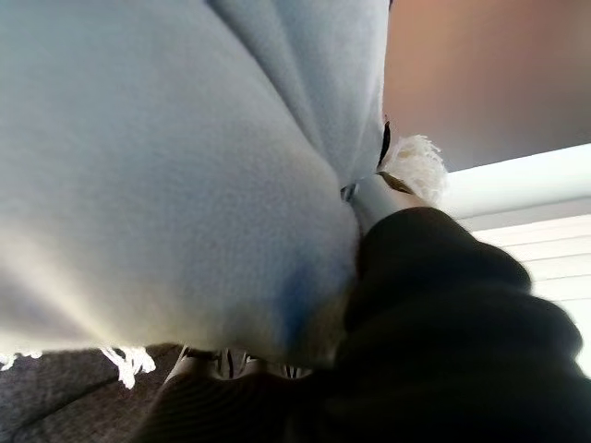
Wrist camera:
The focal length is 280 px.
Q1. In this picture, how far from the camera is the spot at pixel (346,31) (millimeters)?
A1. Looks like 78 millimeters.

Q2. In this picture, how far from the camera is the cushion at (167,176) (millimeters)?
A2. Looks like 56 millimeters.

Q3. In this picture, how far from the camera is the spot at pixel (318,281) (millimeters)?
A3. Looks like 67 millimeters.

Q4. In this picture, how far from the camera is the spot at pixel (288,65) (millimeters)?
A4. Looks like 75 millimeters.

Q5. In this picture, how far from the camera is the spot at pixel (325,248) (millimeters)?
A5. Looks like 68 millimeters.

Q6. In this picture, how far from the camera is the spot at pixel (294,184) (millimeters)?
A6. Looks like 66 millimeters.

